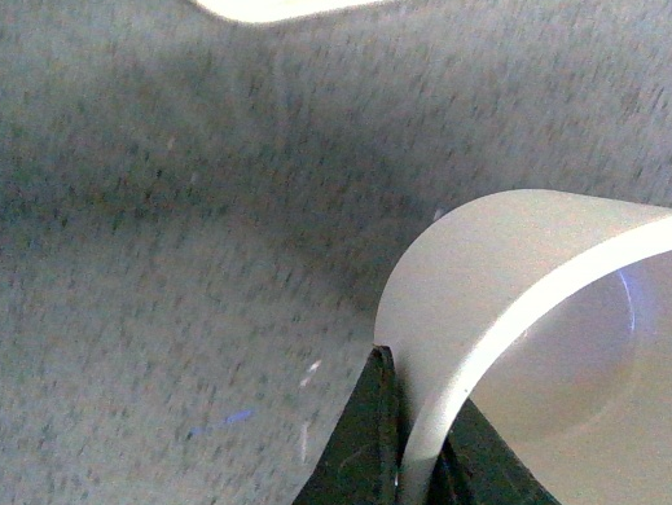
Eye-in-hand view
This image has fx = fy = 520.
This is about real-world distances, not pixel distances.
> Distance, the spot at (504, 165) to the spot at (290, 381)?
roughly 124 mm
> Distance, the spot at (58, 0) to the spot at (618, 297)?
roughly 224 mm
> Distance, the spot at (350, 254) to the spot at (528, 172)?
roughly 83 mm
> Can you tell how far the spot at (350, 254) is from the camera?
roughly 205 mm
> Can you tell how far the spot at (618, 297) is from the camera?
roughly 155 mm
